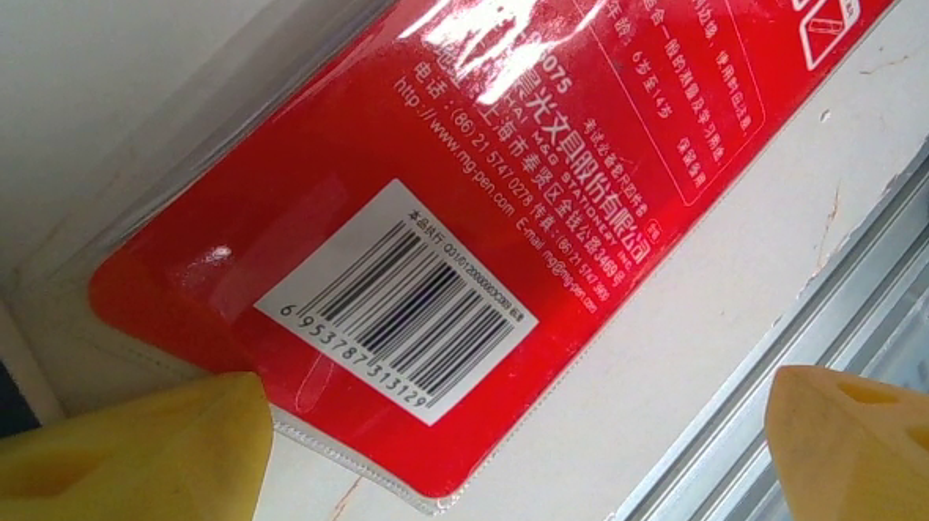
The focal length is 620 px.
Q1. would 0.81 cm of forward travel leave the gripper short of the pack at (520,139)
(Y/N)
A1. Y

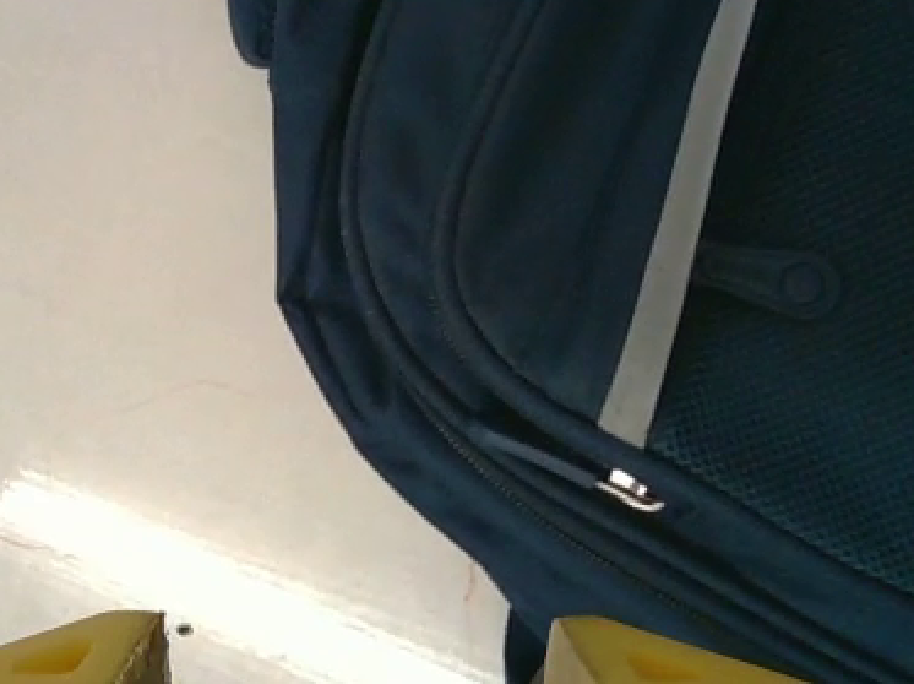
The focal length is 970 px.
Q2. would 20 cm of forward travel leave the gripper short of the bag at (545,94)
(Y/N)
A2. N

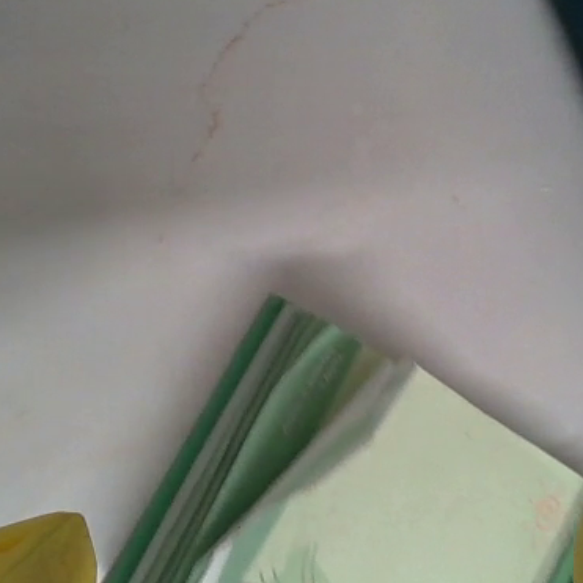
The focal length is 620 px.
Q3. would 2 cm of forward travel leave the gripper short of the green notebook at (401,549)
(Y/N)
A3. Y

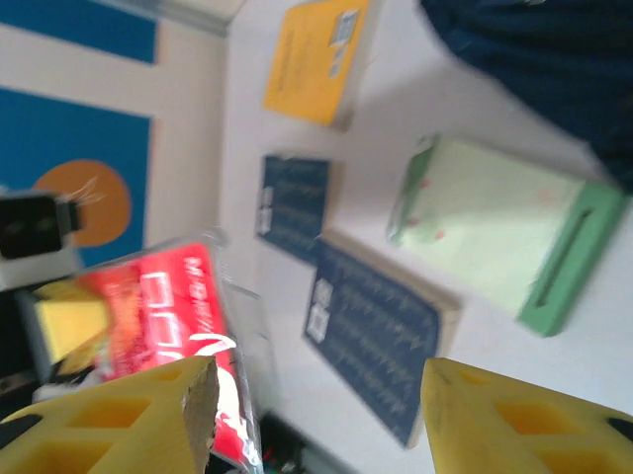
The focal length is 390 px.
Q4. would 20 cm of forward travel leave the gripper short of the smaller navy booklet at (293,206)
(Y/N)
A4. Y

